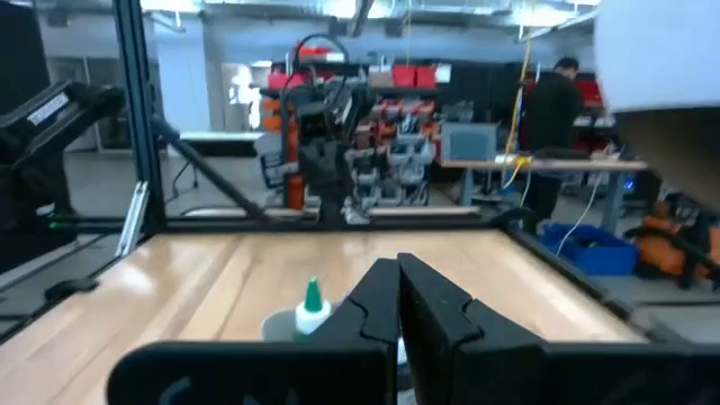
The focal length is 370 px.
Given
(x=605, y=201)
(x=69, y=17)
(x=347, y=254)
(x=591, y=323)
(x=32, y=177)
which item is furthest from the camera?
(x=69, y=17)

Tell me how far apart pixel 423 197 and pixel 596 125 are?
7.726 ft

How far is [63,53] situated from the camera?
394.3cm

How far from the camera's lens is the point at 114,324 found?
432mm

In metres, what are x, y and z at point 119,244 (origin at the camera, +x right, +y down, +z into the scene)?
(-0.430, 0.074, 0.645)

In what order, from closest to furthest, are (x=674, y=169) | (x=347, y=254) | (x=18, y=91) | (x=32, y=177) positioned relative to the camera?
(x=674, y=169) < (x=347, y=254) < (x=32, y=177) < (x=18, y=91)

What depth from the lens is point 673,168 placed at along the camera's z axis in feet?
0.54

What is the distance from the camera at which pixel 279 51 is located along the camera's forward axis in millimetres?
4548

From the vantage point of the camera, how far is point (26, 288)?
2.12 meters

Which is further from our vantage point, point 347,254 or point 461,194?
point 461,194

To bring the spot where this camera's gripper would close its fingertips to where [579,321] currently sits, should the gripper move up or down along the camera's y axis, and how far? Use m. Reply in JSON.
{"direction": "down", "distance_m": 0.130}

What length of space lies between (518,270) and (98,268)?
679 mm

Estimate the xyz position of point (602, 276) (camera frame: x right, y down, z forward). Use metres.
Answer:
(1.564, 0.474, 2.355)

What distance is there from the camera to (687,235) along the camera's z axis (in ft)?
7.22

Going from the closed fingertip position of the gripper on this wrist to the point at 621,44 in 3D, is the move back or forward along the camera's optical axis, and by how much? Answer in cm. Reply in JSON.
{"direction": "forward", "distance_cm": 5.6}

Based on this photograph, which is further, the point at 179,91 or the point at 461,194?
the point at 179,91

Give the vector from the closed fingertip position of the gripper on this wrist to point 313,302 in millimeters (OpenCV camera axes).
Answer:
(-49, 59, 179)

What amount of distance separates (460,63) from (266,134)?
272.5 centimetres

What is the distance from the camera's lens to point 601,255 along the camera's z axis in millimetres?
2323

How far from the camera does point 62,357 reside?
0.38 metres

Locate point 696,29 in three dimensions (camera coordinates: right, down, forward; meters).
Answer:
(0.119, -0.062, 0.129)

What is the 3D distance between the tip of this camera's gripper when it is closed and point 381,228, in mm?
666

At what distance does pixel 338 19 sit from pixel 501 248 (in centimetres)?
453.0

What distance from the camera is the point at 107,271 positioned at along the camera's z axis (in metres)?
0.57

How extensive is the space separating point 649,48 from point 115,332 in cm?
52.9

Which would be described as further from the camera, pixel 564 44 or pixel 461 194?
pixel 564 44

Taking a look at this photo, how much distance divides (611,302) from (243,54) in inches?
190.03
